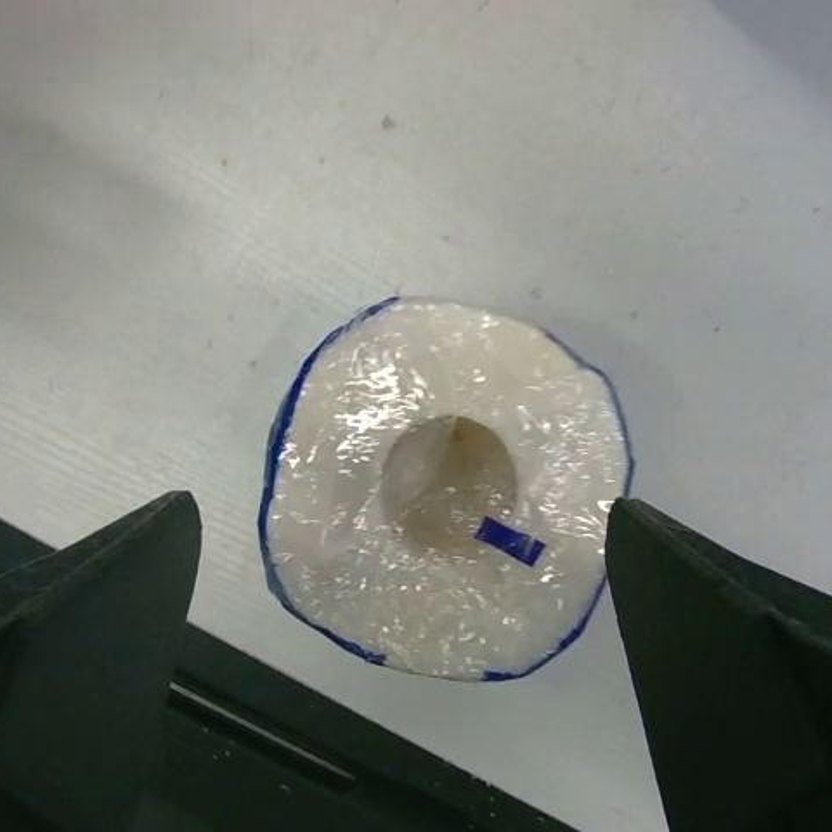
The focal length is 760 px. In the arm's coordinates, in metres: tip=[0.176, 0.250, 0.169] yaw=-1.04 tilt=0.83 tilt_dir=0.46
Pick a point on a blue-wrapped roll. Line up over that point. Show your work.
Blue-wrapped roll: at (446, 489)
Where the gripper would land: (388, 470)
Offset right in the image ≈ 0.017 m
Offset up in the image ≈ -0.007 m
Image right, in the arm's axes = (cos(yaw), sin(yaw)) = (cos(-1.04), sin(-1.04)) = (0.506, -0.862)
Image up, in the arm's axes = (-sin(yaw), cos(yaw)) = (0.862, 0.506)
Move = offset right · image right + offset up · image up = 0.017 · (0.506, -0.862) + (-0.007) · (0.862, 0.506) = (0.003, -0.018) m
Target = tip + move = (0.176, 0.250) + (0.003, -0.018) = (0.179, 0.232) m
Distance to move = √(0.003² + (-0.018)²) = 0.018 m
Lined up before the move (within 0.02 m)? 0.018 < 0.02, so yes
